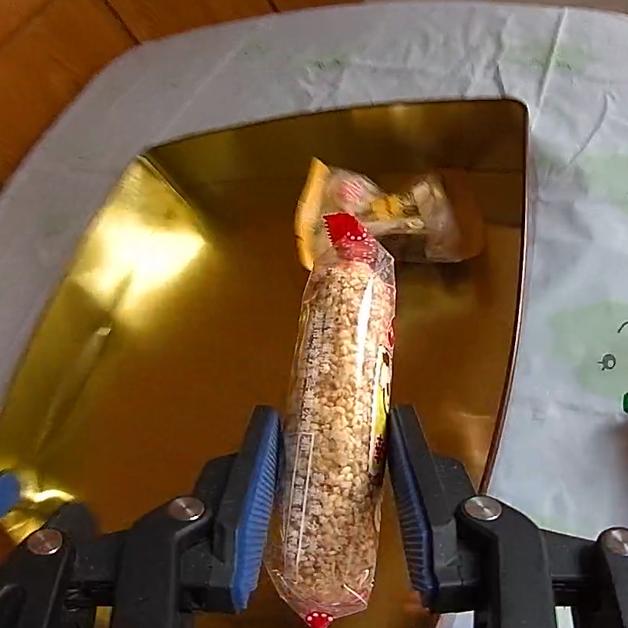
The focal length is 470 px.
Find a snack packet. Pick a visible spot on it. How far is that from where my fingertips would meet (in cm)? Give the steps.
Where the fingertips would meet: pixel (335, 422), depth ≈ 12.9 cm
Snack packet: pixel (327, 509), depth ≈ 9.4 cm
Ahead = object depth - fingertip depth = 9.4 - 12.9 = -3.5 cm
Right of the fingertips ≈ -0.2 cm
Down from the fingertips ≈ 1.0 cm
Total distance = sqrt(ahead^2 + right^2 + down^2) = sqrt((-3.5)^2 + (-0.2)^2 + 1.0^2) = 3.6 cm
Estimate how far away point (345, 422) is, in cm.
10.5
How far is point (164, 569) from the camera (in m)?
0.061
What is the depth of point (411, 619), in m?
0.151
